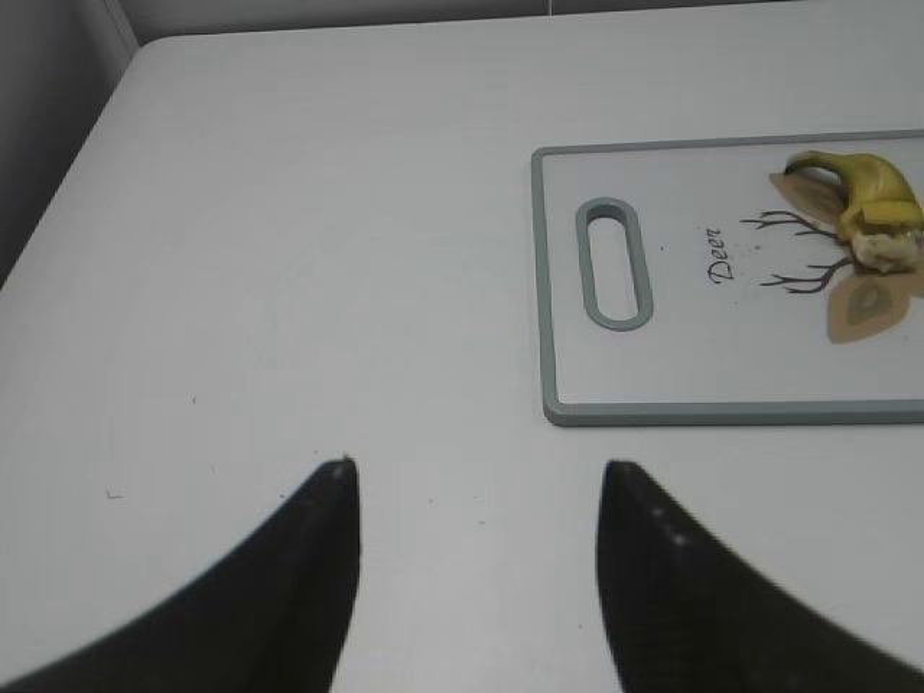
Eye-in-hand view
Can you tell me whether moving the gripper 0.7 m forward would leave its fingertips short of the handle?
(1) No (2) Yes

1

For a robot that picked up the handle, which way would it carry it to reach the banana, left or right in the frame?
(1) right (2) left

1

